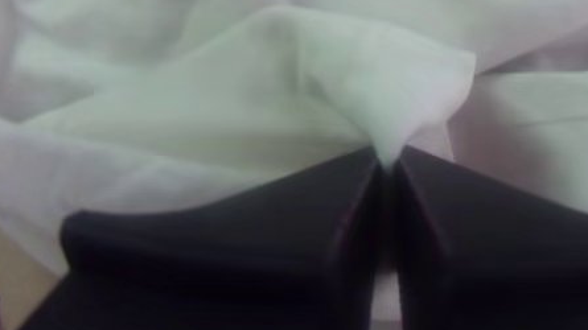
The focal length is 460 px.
> Quick one: depth of the surface at x=498, y=12?
The distance between the lens and the surface at x=498, y=12 is 11.8 cm.
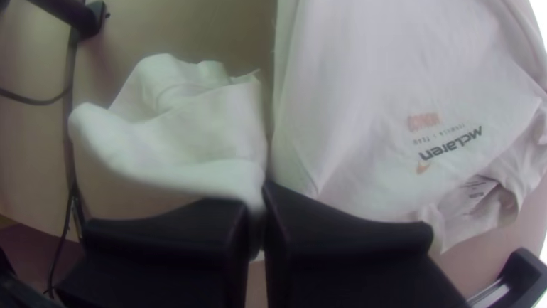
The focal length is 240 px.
> Quick one: depth of the surface at x=62, y=58?
The distance between the lens and the surface at x=62, y=58 is 19.5 cm.
